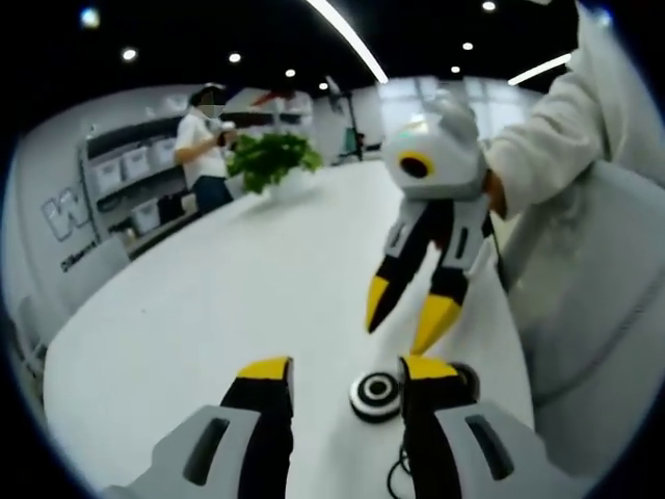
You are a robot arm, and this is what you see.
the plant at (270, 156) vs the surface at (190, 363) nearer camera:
The surface at (190, 363)
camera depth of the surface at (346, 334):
0.219 meters
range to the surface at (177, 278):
0.427 meters
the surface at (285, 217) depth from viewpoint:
0.647 meters
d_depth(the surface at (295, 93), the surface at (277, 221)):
2.668 meters
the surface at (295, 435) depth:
0.128 meters
